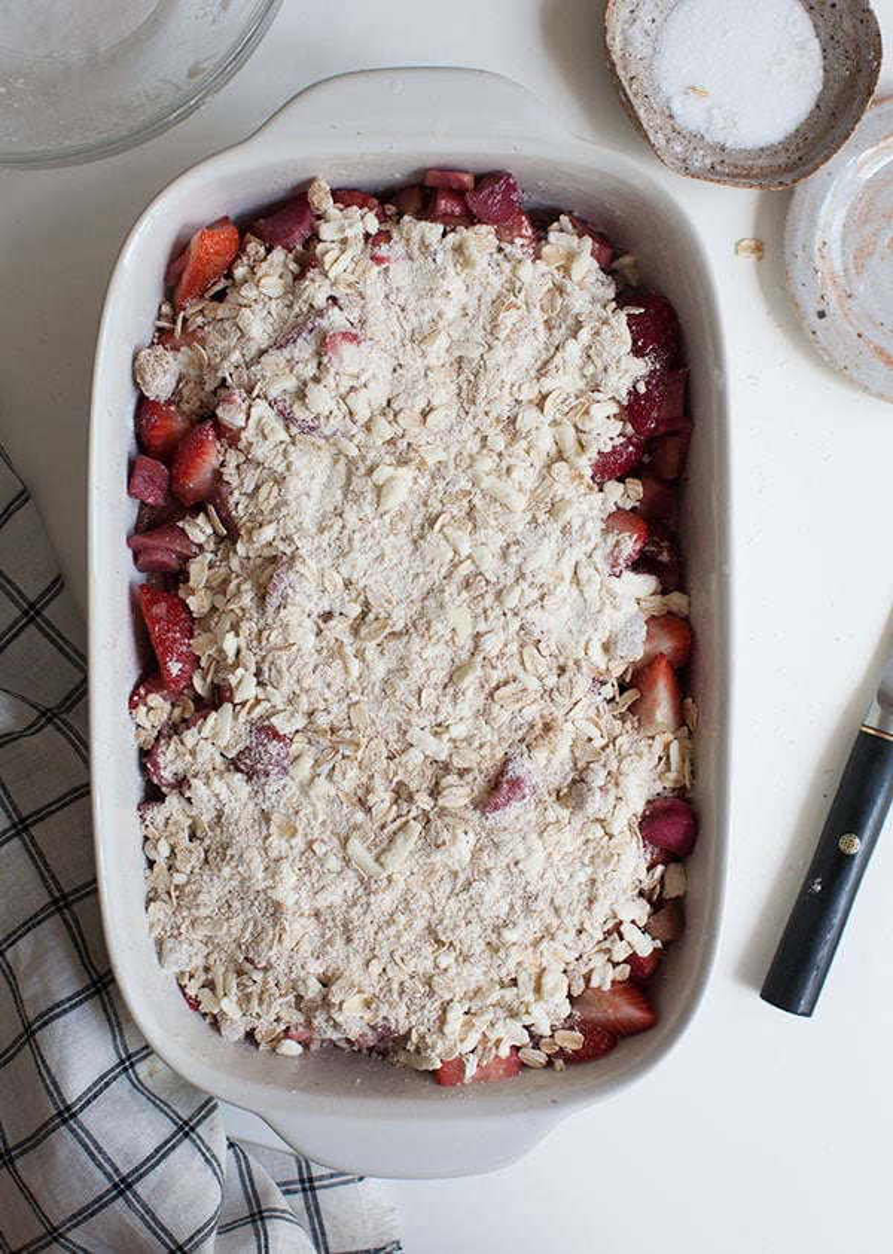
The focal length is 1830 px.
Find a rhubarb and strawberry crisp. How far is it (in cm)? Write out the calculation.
Pixel: (413, 631)
Edge pixels: (398, 192), (427, 1070)
Span in pixels = sqrt((427 - 398)**2 + (1070 - 192)**2) = 878 px
Physical span ~ 28.7 cm
Distance from the camera = focal length * physical span / span in pixels = 1830 * 28.7 / 878 = 59.8 cm
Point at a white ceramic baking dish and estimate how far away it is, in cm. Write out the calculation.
Pixel: (670, 262)
Edge pixels: (372, 1169), (417, 69)
Span in pixels = sqrt((417 - 372)**2 + (1169 - 69)**2) = 1101 px
Physical span ~ 35.8 cm
Distance from the camera = focal length * physical span / span in pixels = 1830 * 35.8 / 1101 = 59.5 cm
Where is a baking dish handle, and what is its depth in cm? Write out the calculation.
Pixel: (413, 106)
Edge pixels: (273, 115), (541, 106)
Span in pixels = sqrt((541 - 273)**2 + (115 - 106)**2) = 268 px
Physical span ~ 8.6 cm
Distance from the camera = focal length * physical span / span in pixels = 1830 * 8.6 / 268 = 58.7 cm
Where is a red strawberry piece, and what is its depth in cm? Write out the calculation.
Pixel: (168, 634)
Edge pixels: (149, 583), (182, 690)
Span in pixels = sqrt((182 - 149)**2 + (690 - 583)**2) = 112 px
Physical span ~ 3.7 cm
Distance from the camera = focal length * physical span / span in pixels = 1830 * 3.7 / 112 = 60.5 cm
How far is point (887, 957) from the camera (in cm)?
68.4
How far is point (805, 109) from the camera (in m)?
0.63
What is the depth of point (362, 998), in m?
0.60
